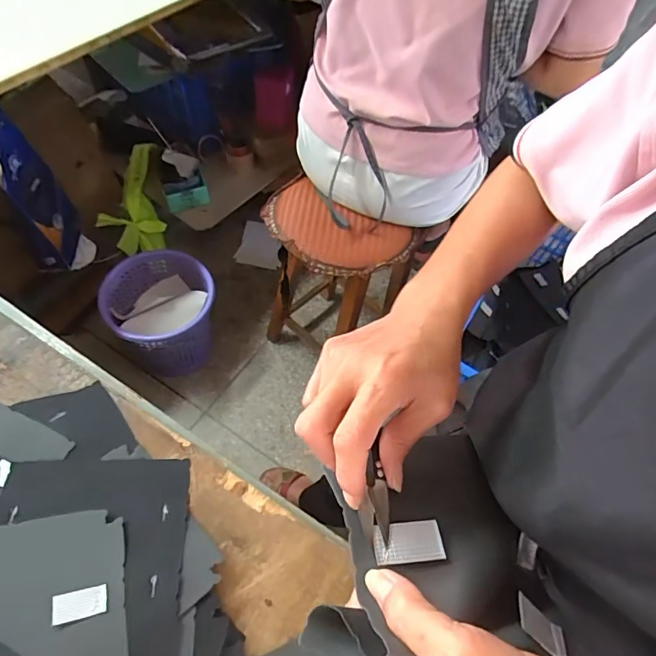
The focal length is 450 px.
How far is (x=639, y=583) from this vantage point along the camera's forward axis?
182 mm

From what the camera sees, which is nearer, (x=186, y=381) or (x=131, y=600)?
(x=131, y=600)

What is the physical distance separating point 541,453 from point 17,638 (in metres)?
0.39

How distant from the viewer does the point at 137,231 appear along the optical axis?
1506 mm

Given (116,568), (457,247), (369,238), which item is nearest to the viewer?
(457,247)

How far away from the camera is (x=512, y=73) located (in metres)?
0.68

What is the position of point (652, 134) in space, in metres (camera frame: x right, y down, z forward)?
(0.158, -0.094, 0.231)

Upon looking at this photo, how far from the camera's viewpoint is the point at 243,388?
1.38 metres

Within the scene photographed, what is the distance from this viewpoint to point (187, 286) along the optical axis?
1355 millimetres

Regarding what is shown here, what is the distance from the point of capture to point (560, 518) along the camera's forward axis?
20.2 centimetres

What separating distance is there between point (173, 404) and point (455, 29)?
3.782ft

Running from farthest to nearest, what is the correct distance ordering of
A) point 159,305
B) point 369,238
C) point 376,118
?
1. point 159,305
2. point 369,238
3. point 376,118

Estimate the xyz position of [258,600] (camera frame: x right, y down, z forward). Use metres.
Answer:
(-0.061, 0.239, 0.385)

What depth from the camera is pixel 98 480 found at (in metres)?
0.42

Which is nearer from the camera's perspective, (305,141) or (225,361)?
(305,141)

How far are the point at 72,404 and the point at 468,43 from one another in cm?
66.1

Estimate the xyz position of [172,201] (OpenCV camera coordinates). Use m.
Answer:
(-0.525, -0.425, 1.523)

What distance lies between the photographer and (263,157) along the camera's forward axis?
1.52 m

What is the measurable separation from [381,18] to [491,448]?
598 mm

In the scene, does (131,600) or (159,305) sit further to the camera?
(159,305)

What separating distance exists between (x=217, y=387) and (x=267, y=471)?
31.8cm

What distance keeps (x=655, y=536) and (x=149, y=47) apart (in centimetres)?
174.1

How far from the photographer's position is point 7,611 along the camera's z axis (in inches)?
12.89
